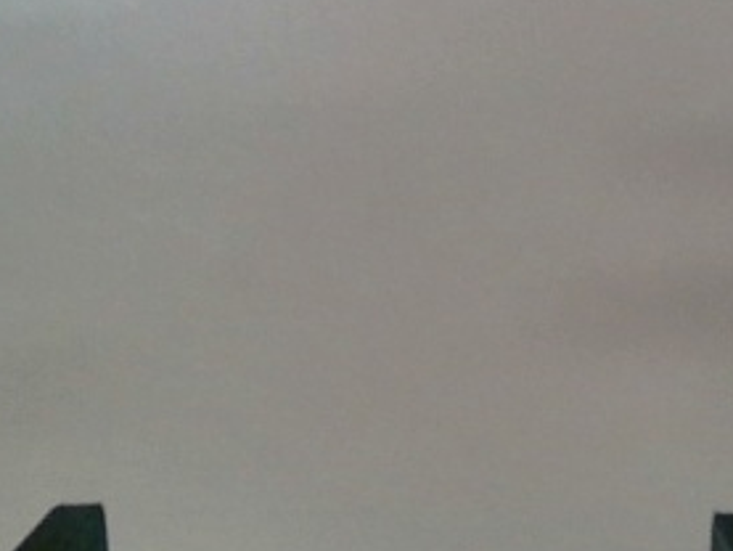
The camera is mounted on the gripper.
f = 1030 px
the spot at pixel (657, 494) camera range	58.8 cm
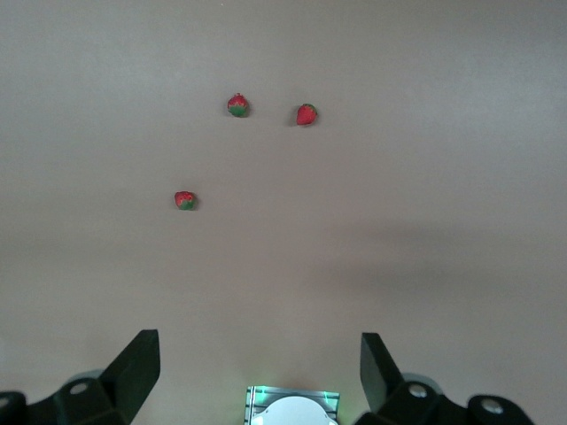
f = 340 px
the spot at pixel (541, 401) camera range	72.6 cm
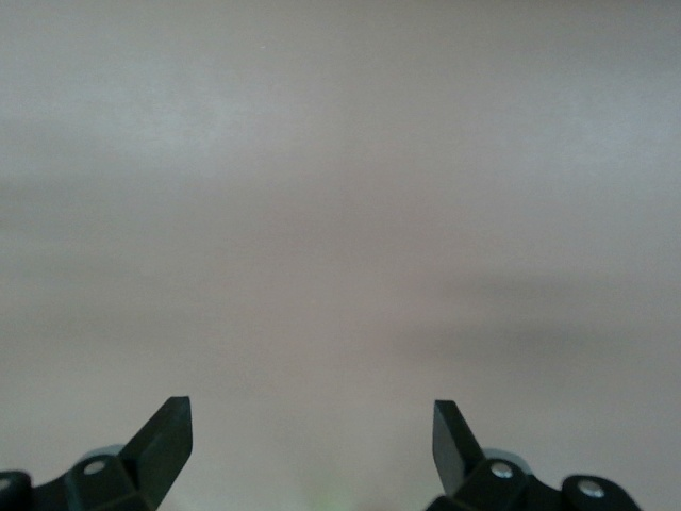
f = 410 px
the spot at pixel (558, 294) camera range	58.1 cm
